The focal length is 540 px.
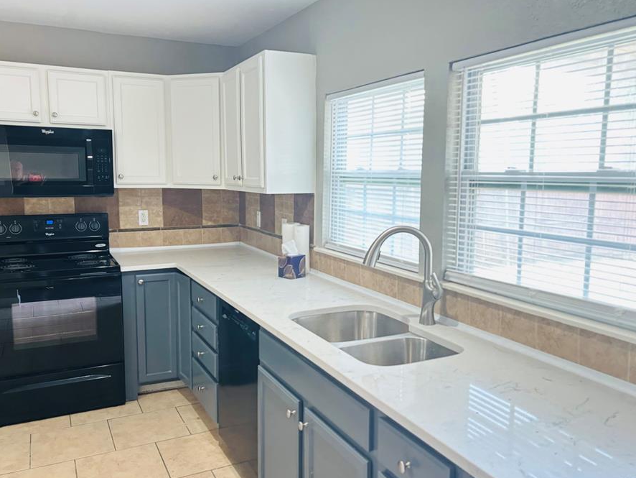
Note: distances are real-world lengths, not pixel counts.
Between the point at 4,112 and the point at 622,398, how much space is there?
135 inches

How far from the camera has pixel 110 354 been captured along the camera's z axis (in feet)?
10.8

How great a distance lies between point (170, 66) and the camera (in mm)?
3918

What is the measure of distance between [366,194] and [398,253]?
1.27ft

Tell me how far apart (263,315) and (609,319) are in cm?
127

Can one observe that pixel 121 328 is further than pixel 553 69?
Yes

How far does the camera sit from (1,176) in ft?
10.4

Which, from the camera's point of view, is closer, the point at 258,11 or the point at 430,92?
the point at 430,92

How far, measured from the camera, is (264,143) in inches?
117

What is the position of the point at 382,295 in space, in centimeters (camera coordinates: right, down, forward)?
(30, 27, 254)

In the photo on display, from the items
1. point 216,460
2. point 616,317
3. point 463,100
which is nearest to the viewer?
point 616,317

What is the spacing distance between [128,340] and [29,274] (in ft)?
2.34

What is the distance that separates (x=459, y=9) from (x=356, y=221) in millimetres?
1141

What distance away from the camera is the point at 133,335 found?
340 cm

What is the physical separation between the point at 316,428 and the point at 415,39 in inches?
62.4

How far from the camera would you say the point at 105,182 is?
136 inches

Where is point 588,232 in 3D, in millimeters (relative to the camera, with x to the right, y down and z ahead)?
(812, -20, 1630)

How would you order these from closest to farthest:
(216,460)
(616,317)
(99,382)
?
1. (616,317)
2. (216,460)
3. (99,382)

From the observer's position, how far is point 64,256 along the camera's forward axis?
358 centimetres

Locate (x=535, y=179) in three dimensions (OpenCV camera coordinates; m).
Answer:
(0.72, -0.20, 1.80)

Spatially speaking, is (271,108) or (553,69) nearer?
(553,69)

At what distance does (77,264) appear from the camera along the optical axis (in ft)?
10.8

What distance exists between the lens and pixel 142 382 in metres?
3.48
